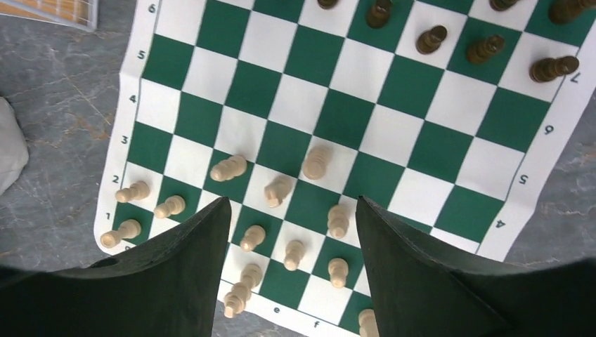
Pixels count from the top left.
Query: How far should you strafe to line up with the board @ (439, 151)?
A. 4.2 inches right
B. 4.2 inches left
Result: A.
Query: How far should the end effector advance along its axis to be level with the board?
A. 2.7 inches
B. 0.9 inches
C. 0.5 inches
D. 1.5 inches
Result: A.
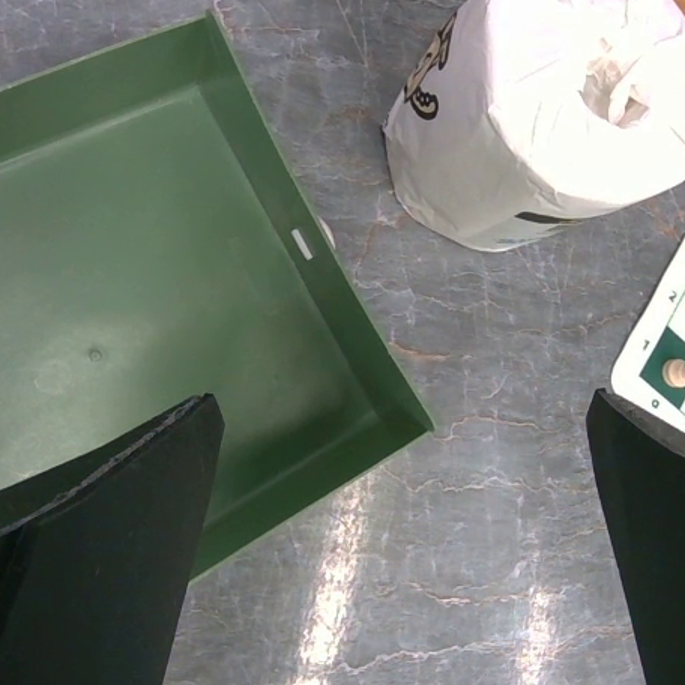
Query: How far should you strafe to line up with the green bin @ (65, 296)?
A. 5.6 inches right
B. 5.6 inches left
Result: B.
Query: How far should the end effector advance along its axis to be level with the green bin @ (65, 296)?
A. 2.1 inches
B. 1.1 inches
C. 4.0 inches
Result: C.
